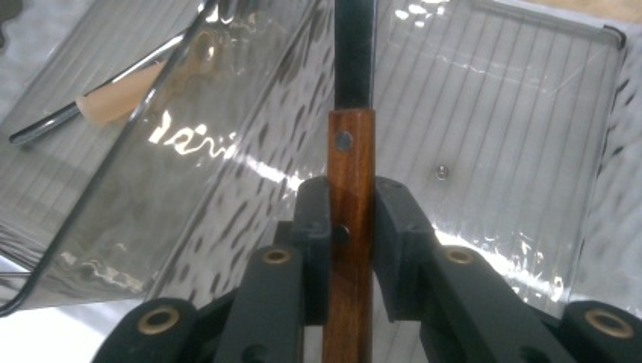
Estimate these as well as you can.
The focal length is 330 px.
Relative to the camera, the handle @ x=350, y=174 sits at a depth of 81 millimeters.
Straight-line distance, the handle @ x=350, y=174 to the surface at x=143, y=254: 118 millimeters.
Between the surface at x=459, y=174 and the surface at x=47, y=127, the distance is 250 millimeters.
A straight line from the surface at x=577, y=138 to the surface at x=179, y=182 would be 212 millimeters long.
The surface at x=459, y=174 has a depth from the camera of 179 millimeters.
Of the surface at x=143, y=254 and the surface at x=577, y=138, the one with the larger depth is the surface at x=577, y=138.
